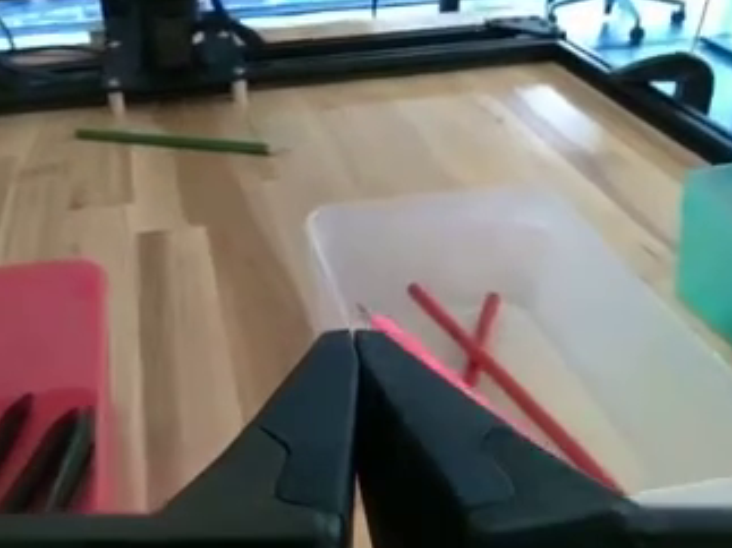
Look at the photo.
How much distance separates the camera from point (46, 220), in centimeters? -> approx. 46 cm
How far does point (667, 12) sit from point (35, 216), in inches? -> approx. 159 in
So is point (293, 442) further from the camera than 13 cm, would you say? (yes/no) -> no
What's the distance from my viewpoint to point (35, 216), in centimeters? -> approx. 47 cm
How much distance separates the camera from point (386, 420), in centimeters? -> approx. 8 cm
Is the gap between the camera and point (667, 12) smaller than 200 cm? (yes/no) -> no
